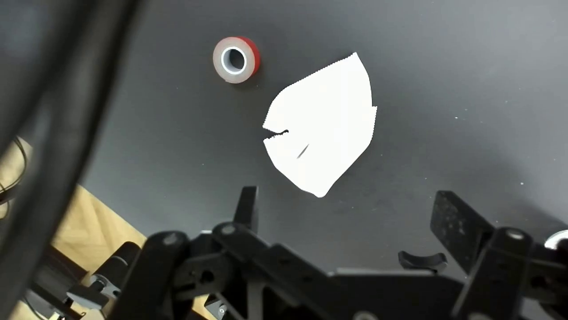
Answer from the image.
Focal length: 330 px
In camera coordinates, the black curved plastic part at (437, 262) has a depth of 47 centimeters.
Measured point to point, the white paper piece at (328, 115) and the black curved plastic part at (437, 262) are 27 centimeters apart.
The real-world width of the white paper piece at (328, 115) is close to 17 centimeters.
